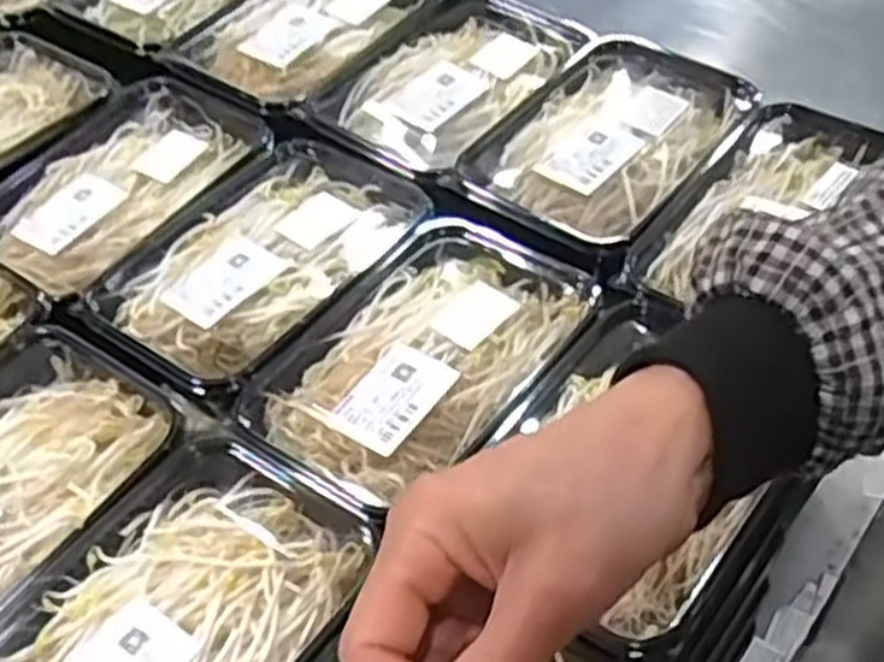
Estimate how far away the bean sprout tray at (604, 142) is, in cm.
58.8
